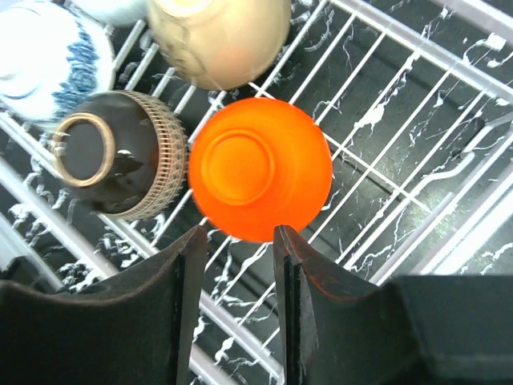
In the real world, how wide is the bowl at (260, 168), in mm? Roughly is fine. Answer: 101 mm
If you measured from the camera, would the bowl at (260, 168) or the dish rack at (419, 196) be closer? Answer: the bowl
